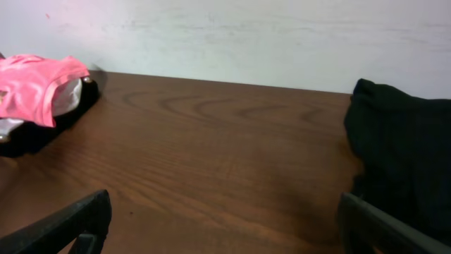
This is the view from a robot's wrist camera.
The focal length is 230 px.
> From the jaws, how far left or right is the black garment @ (397, 123) (centimeters)?
right: 29.2
> camera to the black garment @ (397, 123) distance pls
In centimeters, please.
38.4
